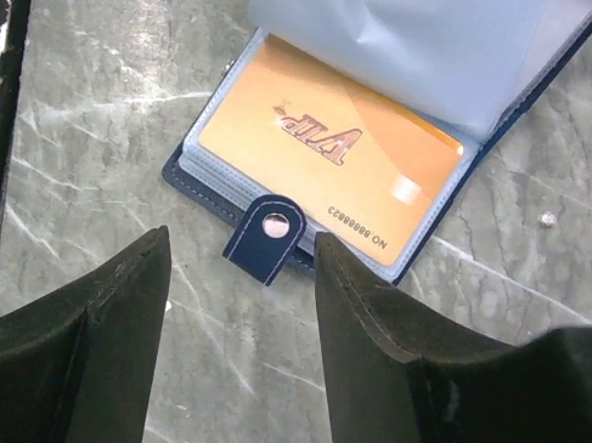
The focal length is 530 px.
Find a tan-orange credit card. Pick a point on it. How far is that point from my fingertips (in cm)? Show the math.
Where the fingertips would meet: pixel (238, 244), depth ≈ 14.9 cm
Tan-orange credit card: pixel (340, 151), depth ≈ 19.6 cm
Ahead = object depth − fingertip depth = 19.6 − 14.9 = 4.7 cm
Right of the fingertips ≈ 3.6 cm
Down from the fingertips ≈ -2.9 cm
Distance = √(ahead² + right² + down²) = √(4.7² + 3.6² + (-2.9)²) = 6.6 cm
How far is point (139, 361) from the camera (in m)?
0.112
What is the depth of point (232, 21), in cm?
21.8
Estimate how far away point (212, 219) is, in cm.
21.9
